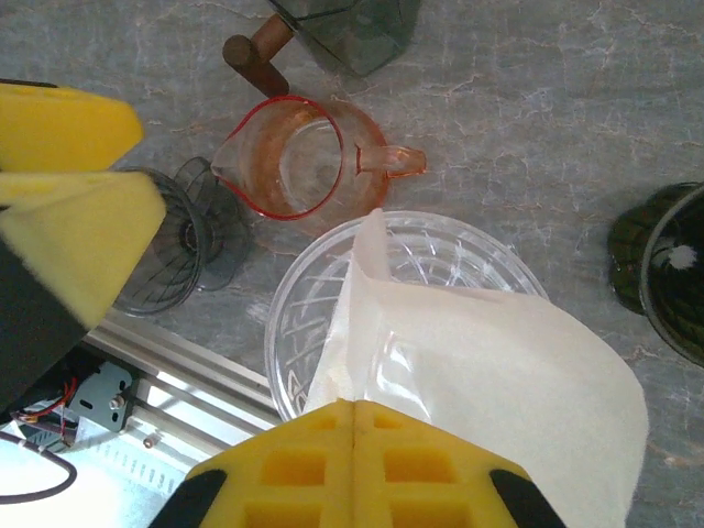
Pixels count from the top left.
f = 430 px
Of pixel x=339, y=129 and pixel x=521, y=209, the camera is farther from pixel x=521, y=209.
The 3D distance between pixel x=521, y=209 and pixel x=339, y=129 comes to 147mm.
Pixel x=662, y=397 and pixel x=367, y=96 sit about 305mm from each other.
Going straight from pixel x=416, y=179 to pixel x=348, y=238 covers 187mm.
From the look of it, pixel x=367, y=96 is 328mm from the camera.
